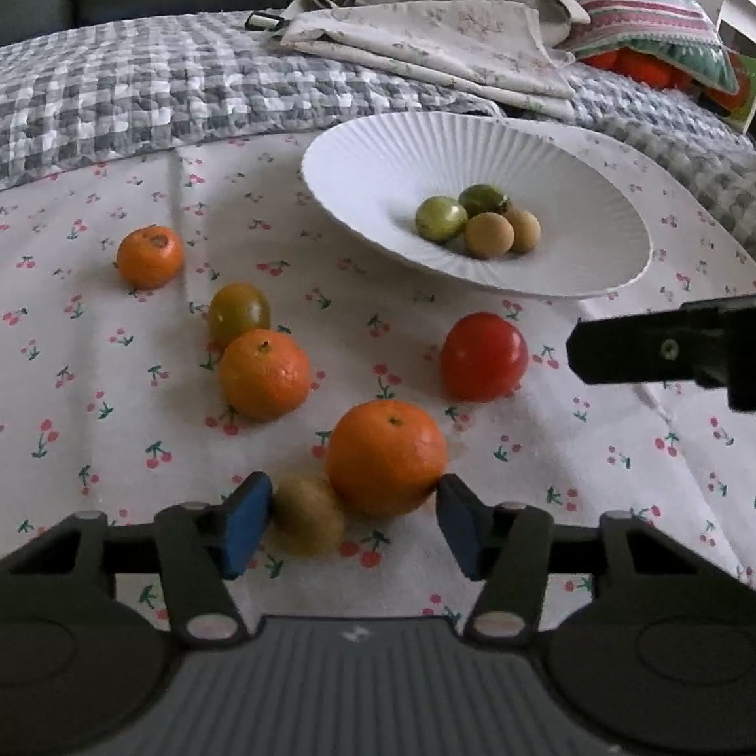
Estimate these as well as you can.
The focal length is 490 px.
When the white ribbed bowl @ column 362, row 178 and the green-orange tomato @ column 239, row 313 are compared by distance to the camera, the closer is the green-orange tomato.
Side to side, the width of the red tomato @ column 484, row 356 is about 3.9 centimeters.
Comparing how far the red tomato @ column 484, row 356 and the small brown-green fruit @ column 307, row 515 are from the camera, the farther is the red tomato.
